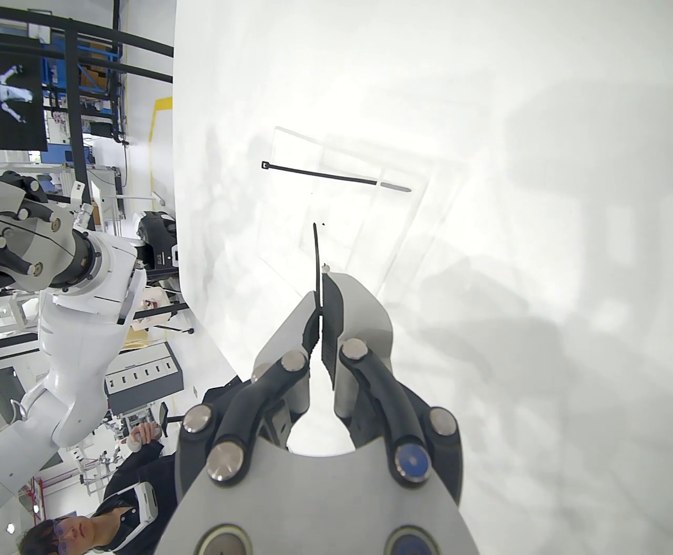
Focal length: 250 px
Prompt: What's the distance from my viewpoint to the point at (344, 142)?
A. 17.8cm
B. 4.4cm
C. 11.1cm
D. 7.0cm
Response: A

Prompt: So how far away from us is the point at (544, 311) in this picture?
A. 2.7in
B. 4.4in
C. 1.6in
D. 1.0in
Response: B

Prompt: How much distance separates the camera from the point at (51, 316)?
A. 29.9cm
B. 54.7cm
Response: A

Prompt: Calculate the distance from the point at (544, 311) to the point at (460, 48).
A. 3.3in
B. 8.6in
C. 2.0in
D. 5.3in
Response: D

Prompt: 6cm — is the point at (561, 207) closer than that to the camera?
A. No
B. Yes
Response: A

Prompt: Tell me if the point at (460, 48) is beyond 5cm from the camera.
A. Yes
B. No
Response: A

